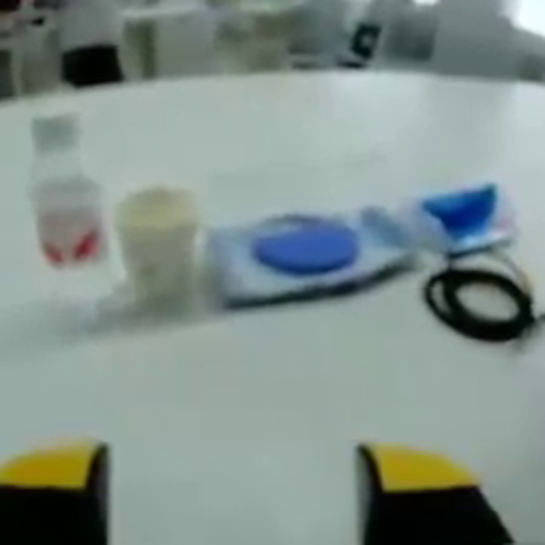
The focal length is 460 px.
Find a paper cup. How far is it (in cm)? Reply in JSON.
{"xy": [159, 241], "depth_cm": 35.2}
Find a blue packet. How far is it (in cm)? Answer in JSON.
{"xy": [468, 211], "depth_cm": 48.0}
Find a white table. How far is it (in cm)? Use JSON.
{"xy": [232, 400], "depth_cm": 30.7}
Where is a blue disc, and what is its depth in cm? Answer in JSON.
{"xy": [307, 252], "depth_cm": 43.6}
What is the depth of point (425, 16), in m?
2.027
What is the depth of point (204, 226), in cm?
49.9
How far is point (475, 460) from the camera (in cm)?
25.5
